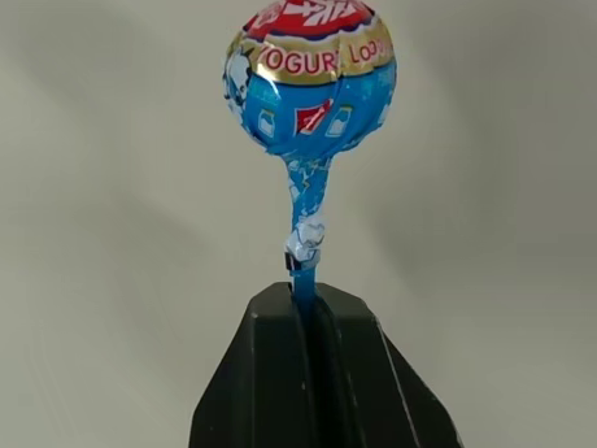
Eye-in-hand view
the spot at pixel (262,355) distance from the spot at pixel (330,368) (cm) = 1
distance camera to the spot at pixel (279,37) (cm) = 8
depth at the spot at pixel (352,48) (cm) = 8
